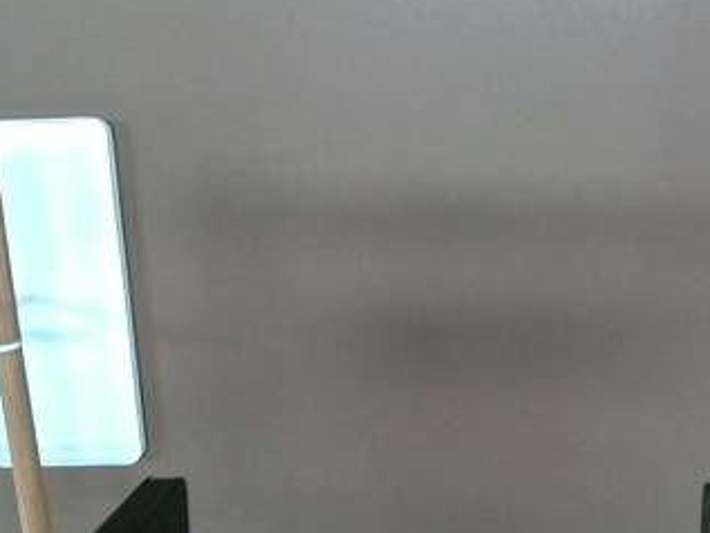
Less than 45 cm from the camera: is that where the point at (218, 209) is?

No.

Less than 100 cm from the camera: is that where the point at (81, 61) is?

Yes.

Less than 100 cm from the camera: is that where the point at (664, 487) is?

Yes.

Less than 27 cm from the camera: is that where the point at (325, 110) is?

No.

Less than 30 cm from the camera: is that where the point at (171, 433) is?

No.

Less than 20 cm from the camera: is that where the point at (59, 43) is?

No.

